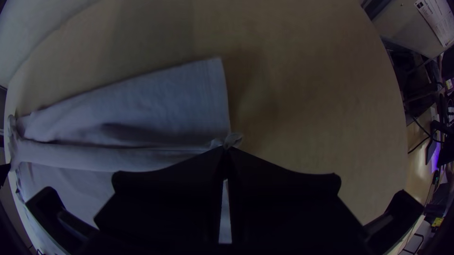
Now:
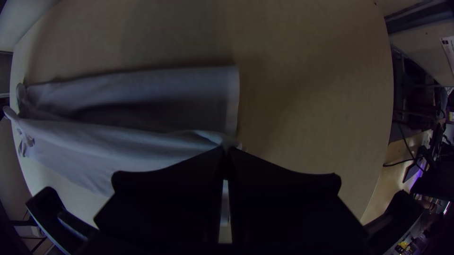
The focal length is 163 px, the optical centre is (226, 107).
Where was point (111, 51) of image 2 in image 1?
[92, 71]
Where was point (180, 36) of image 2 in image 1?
[158, 45]
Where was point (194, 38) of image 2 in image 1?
[172, 44]
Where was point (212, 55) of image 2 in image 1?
[193, 57]
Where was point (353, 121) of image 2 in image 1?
[365, 102]
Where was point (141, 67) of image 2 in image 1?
[119, 81]
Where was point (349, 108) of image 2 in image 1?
[356, 89]
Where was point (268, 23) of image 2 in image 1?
[247, 19]
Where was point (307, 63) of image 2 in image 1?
[297, 50]
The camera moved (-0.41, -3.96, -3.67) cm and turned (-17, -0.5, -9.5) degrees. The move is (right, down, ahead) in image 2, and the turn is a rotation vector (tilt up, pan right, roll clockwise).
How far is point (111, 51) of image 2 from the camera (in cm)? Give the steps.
In image 1: (92, 71)
Lens distortion: too large to triangulate
Depth ≈ 16.1 cm
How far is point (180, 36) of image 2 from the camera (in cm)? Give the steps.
In image 1: (158, 45)
Lens distortion: too large to triangulate
Depth ≈ 16.2 cm
